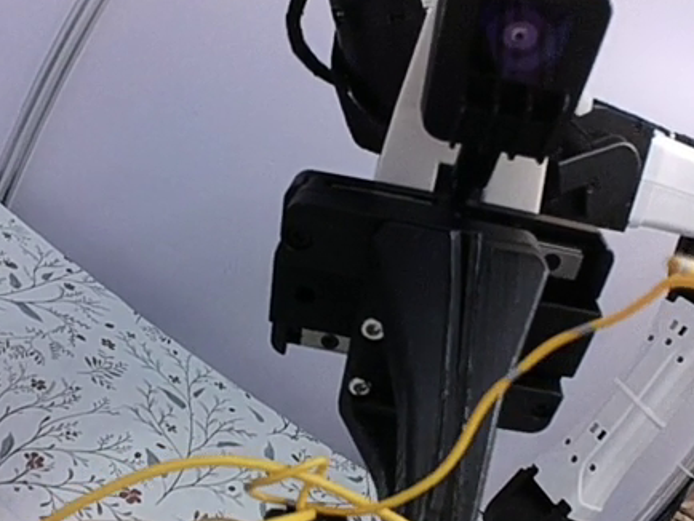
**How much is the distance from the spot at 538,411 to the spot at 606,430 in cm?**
around 28.1 centimeters

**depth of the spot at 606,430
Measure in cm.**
around 39.1 centimeters

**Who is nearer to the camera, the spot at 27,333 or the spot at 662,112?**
the spot at 27,333

